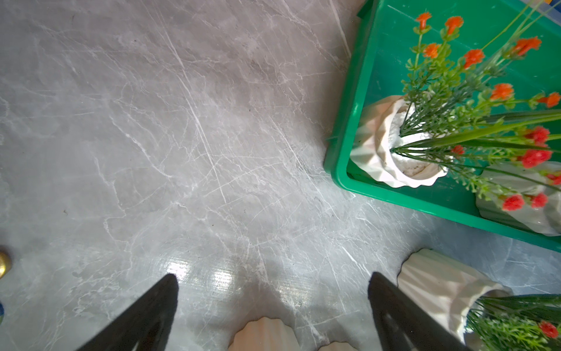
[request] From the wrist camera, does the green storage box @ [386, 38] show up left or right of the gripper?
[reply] Right
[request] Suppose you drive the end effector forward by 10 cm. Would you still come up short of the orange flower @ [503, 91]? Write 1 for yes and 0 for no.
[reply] 0
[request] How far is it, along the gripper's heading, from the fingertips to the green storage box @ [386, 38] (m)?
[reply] 0.244 m
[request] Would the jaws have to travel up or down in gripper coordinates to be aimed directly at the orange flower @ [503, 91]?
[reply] Up
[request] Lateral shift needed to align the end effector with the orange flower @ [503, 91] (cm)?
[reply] 12.7 cm right
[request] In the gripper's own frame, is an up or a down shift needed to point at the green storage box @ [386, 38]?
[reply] Up
